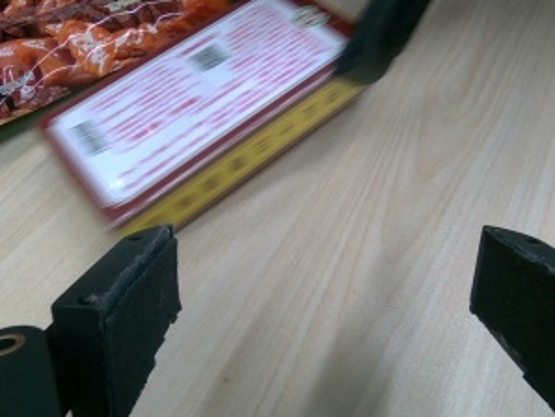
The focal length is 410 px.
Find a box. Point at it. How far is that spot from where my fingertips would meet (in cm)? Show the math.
Where the fingertips would meet: pixel (325, 250), depth ≈ 11.4 cm
Box: pixel (187, 121), depth ≈ 14.5 cm
Ahead = object depth − fingertip depth = 14.5 − 11.4 = 3.1 cm
Right of the fingertips ≈ -4.7 cm
Down from the fingertips ≈ -4.4 cm
Straight-line distance = √(ahead² + right² + down²) = √(3.1² + (-4.7)² + (-4.4)²) = 7.1 cm
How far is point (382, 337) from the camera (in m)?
0.135
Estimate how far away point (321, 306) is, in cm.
14.0
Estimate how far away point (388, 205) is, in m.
0.162
